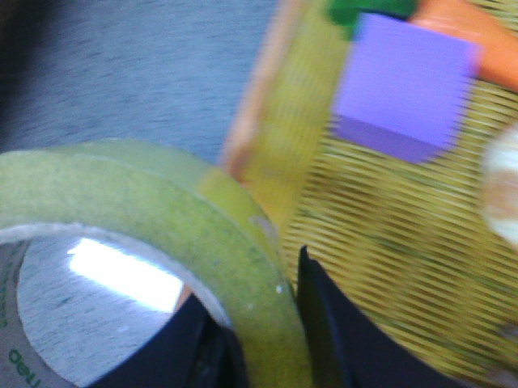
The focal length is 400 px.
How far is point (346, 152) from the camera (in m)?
0.28
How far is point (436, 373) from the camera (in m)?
0.06
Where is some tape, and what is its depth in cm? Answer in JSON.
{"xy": [151, 200], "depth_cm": 8.1}
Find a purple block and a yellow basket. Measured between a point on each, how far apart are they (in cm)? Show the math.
Purple block: at (405, 84), depth ~ 21.8 cm
Yellow basket: at (394, 228), depth ~ 26.8 cm
Difference in the image plane ~ 8.5 cm
Depth difference = 26.8 - 21.8 = 5.0 cm
Total distance = sqrt(difference in the image plane**2 + depth difference**2) = sqrt(8.5**2 + 5.0**2) = 9.9 cm
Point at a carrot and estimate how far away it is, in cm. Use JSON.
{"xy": [454, 18], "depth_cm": 24.1}
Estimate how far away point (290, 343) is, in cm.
8.9
